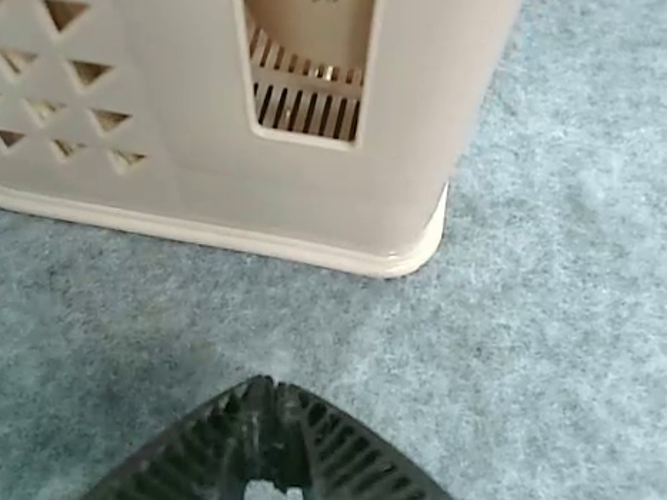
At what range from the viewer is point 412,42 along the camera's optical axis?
11.1 cm

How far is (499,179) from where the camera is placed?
0.677 feet

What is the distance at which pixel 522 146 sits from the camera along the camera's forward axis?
0.698 ft

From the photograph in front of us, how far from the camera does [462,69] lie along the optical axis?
0.386ft

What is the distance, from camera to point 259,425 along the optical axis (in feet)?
0.38

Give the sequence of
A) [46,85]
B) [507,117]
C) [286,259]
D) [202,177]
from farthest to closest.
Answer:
1. [507,117]
2. [286,259]
3. [202,177]
4. [46,85]

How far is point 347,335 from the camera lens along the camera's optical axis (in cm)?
17.9

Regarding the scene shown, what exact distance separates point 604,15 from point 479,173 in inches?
3.58

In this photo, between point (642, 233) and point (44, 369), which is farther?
point (642, 233)

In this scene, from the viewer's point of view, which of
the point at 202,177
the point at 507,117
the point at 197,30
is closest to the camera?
the point at 197,30

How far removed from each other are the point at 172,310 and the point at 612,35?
18.4cm

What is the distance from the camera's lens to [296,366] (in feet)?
0.57

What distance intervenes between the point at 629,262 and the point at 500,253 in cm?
3.8

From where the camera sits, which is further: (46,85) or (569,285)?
(569,285)

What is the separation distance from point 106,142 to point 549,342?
0.13 m

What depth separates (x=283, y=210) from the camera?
0.17m

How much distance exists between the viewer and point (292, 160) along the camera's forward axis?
0.485 feet

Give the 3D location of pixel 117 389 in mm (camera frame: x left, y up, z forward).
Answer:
(57, -37, 168)

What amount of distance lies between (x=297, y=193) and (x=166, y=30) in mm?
54

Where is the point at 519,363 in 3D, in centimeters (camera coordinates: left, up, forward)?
(-5.1, -3.1, 17.7)

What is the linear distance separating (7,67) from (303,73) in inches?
2.81

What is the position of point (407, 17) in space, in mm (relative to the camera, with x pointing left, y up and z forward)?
(-12, 38, 106)

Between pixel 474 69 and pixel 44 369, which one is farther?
pixel 44 369
